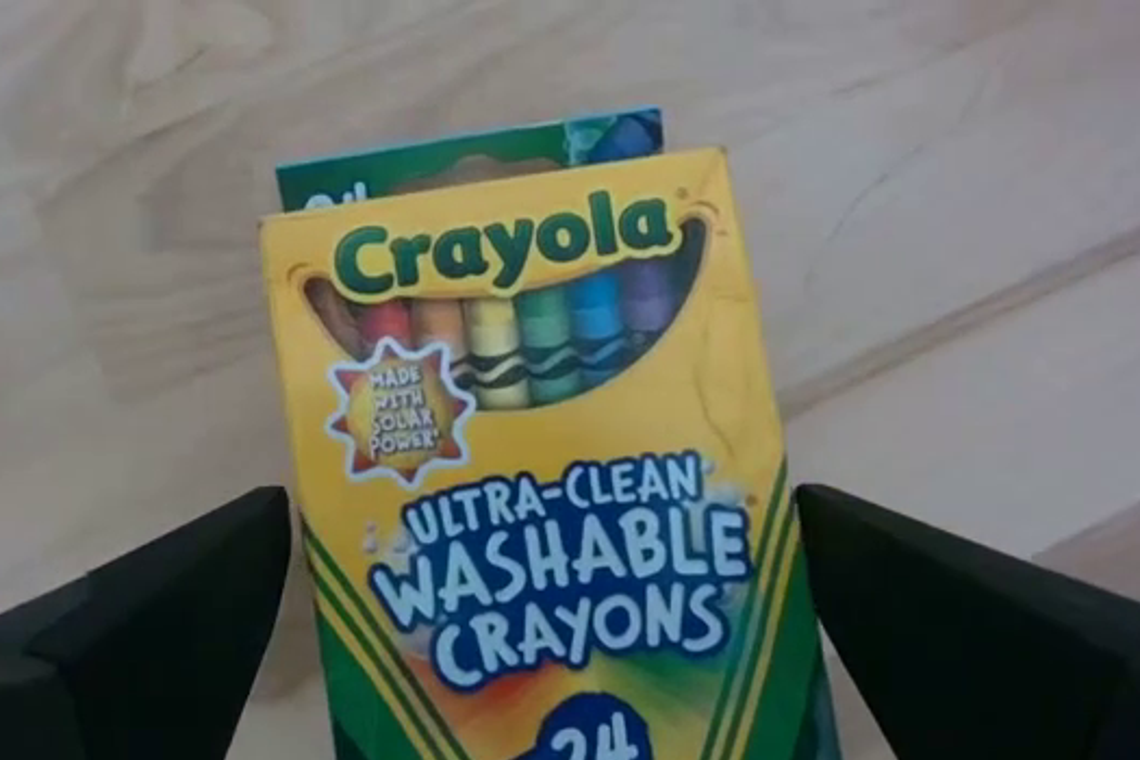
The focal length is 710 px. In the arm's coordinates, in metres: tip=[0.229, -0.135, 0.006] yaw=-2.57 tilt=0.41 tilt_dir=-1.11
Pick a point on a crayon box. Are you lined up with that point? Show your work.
Crayon box: at (528, 435)
Where the gripper would land: (546, 521)
Offset right in the picture ≈ -0.004 m
Offset up in the picture ≈ 0.014 m
Picture right, in the arm's axes = (cos(yaw), sin(yaw)) = (cos(-2.57), sin(-2.57)) = (-0.841, -0.541)
Picture up, in the arm's axes = (-sin(yaw), cos(yaw)) = (0.541, -0.841)
Move = offset right * picture right + offset up * picture up = -0.004 * (-0.841, -0.541) + 0.014 * (0.541, -0.841) = (0.011, -0.010) m
Target = tip + move = (0.229, -0.135) + (0.011, -0.010) = (0.240, -0.145) m
Length of the move = sqrt(0.011^2 + (-0.010)^2) = 0.015 m
Lined up (within 0.02 m)? 0.015 < 0.02, so yes
